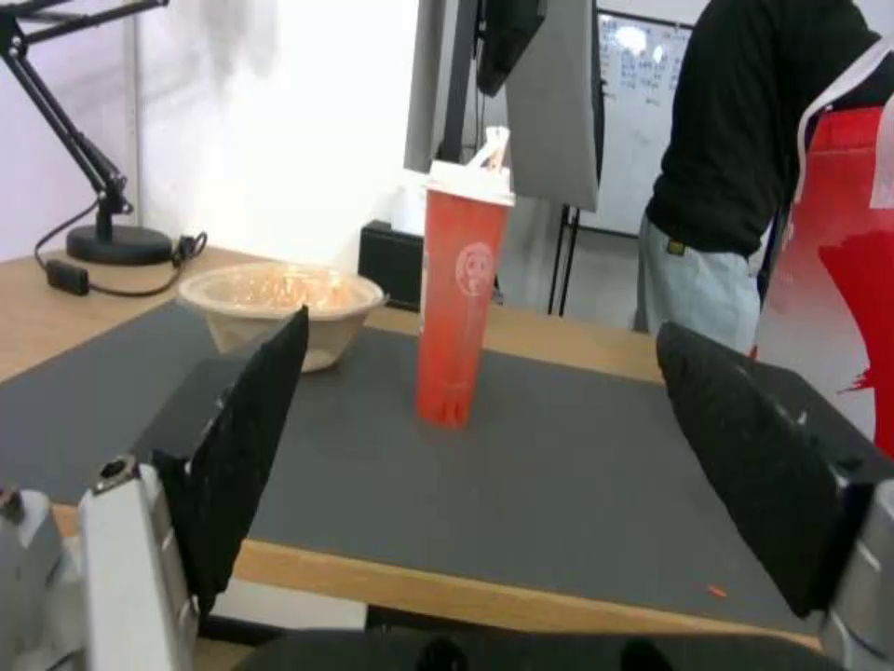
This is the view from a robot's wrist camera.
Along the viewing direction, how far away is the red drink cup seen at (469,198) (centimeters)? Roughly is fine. 39
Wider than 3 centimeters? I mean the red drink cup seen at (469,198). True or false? True.
